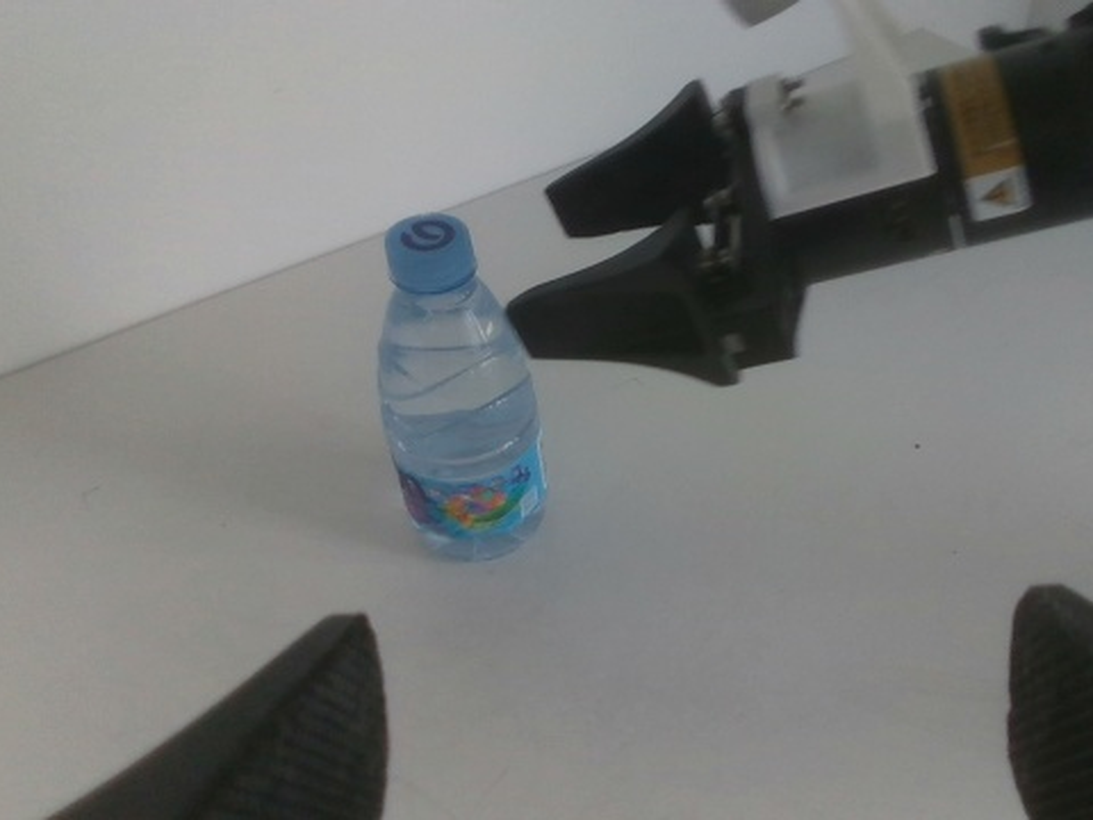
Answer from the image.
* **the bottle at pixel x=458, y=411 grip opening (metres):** 0.063
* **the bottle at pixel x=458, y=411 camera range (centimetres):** 41.7
